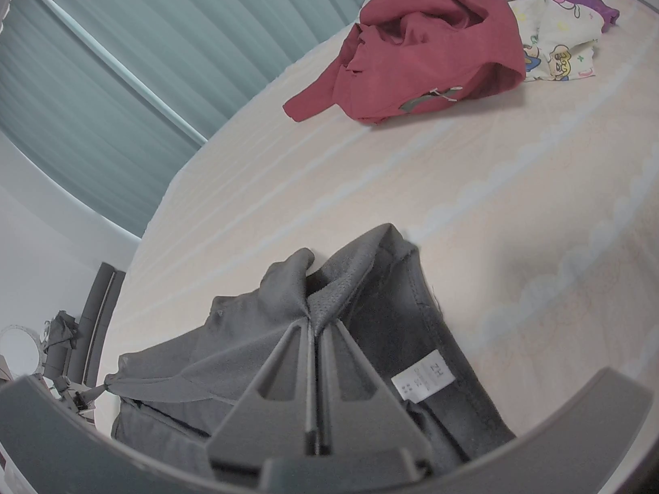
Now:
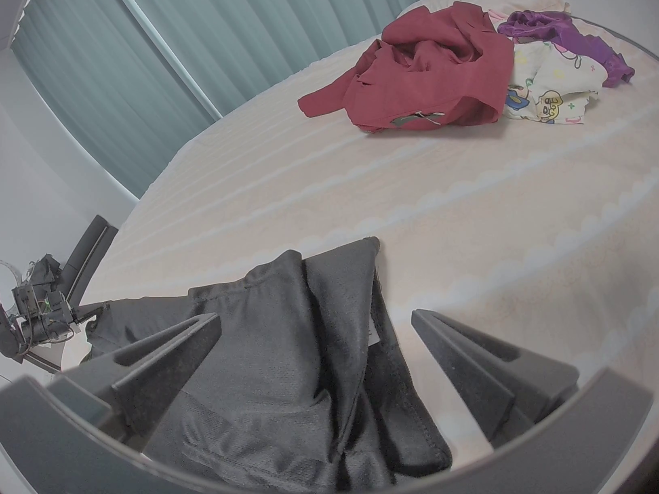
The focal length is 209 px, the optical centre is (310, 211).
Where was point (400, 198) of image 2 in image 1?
[435, 196]
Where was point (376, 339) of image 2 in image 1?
[450, 378]
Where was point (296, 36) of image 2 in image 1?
[265, 45]
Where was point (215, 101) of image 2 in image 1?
[197, 126]
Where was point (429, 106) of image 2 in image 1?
[445, 81]
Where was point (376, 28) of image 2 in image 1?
[343, 19]
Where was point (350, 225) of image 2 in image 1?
hidden
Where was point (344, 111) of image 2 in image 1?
[336, 107]
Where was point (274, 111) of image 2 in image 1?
[259, 123]
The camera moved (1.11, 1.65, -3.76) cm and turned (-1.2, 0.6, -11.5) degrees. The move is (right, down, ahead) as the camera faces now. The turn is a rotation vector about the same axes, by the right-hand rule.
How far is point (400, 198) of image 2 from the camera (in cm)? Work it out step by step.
Match in image 1: (435, 196)
Lens distortion: too large to triangulate
Depth ≈ 18.3 cm
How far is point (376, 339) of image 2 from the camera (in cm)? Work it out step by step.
Match in image 1: (450, 378)
Lens distortion: too large to triangulate
Depth ≈ 12.1 cm
